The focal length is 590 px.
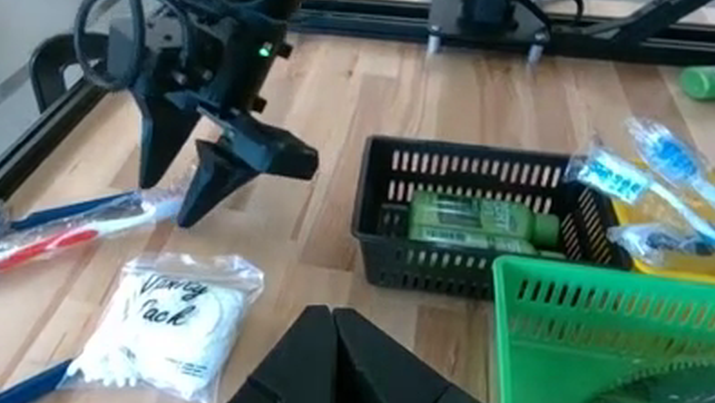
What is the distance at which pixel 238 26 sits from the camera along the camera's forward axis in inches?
14.33

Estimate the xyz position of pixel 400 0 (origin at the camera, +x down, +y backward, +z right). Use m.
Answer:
(-0.244, -0.749, 0.048)

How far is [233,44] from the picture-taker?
369 mm

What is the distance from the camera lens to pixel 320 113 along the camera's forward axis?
1.846 ft

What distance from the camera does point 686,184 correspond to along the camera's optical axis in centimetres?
36.4

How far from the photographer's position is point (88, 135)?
505 mm

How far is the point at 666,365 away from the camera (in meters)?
0.34

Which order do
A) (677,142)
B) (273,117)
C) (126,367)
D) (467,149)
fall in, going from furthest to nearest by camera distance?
(273,117), (467,149), (677,142), (126,367)

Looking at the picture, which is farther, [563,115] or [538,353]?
[563,115]

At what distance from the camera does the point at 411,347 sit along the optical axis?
0.35 m

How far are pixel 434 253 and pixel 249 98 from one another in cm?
15.8

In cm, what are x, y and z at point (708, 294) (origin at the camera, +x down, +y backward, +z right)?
(5.0, -33.2, 18.2)

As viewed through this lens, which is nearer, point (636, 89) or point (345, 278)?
point (345, 278)

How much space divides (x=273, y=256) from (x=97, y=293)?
0.12 m

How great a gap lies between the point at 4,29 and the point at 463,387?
3.15m

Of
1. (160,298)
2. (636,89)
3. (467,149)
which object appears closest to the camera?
(160,298)

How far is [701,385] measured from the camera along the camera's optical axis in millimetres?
319

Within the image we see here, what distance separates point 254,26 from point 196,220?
0.14 metres

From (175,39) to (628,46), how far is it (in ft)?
1.70

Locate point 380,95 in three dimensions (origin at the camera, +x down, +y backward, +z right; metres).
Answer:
(-0.104, -0.595, 0.020)

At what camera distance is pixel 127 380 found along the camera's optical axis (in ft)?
0.98

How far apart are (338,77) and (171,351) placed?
1.281ft
